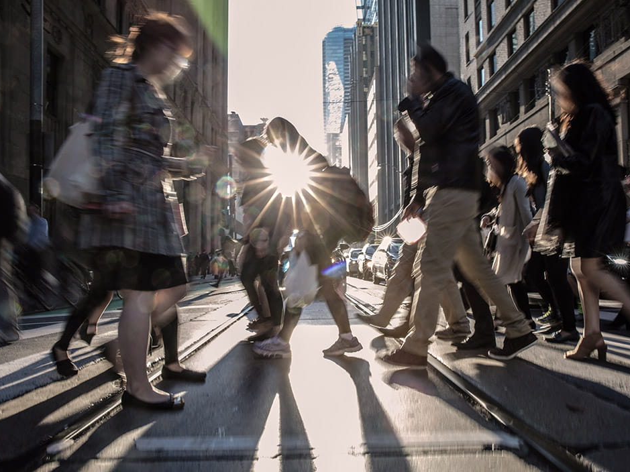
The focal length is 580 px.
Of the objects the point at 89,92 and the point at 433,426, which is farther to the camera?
the point at 89,92

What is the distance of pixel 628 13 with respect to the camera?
2010 centimetres

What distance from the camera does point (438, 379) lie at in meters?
3.36

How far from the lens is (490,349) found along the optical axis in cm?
399

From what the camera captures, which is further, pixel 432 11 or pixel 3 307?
pixel 432 11

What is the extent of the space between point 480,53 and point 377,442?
38.1 m

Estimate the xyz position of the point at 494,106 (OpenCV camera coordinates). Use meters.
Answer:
(10.78, -7.81, 34.41)

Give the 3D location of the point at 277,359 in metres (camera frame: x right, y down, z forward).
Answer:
(-0.27, 0.90, 4.21)

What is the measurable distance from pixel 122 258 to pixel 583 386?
2434mm

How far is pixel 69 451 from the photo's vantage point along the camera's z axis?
6.94ft

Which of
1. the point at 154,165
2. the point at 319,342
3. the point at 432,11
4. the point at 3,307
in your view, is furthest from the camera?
the point at 432,11

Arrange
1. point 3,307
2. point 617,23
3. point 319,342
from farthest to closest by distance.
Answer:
point 617,23, point 319,342, point 3,307

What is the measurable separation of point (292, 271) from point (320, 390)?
1334 millimetres

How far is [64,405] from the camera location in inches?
109

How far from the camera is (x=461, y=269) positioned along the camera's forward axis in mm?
4349

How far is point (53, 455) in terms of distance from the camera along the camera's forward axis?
207 cm

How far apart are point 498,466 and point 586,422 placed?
0.70 m

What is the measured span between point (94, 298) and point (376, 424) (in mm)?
1788

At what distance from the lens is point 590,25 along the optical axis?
920 inches

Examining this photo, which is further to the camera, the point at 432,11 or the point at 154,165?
the point at 432,11

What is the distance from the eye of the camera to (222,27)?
203 ft

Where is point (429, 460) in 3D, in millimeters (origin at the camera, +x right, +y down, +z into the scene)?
(396, 774, 1976)

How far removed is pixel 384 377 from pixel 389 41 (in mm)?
80929
